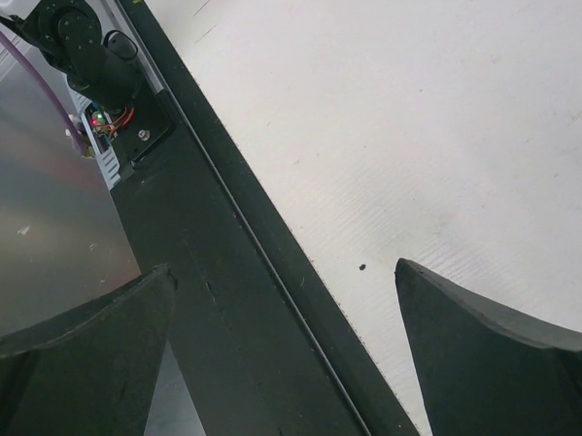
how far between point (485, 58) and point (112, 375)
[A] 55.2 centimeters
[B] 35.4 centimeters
[B]
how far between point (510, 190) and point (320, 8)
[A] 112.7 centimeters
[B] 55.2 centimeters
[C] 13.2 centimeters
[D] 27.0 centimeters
[D]
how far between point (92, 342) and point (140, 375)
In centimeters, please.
3.2 centimeters
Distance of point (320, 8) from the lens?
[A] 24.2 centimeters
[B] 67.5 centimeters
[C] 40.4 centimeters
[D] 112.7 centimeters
[C]
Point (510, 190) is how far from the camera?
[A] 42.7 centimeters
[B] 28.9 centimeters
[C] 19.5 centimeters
[B]
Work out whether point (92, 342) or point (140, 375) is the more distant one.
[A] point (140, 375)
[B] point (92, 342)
[A]
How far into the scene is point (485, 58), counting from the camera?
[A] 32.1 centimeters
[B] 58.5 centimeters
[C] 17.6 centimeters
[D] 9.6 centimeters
[A]
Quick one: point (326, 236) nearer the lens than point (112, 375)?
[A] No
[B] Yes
[A]
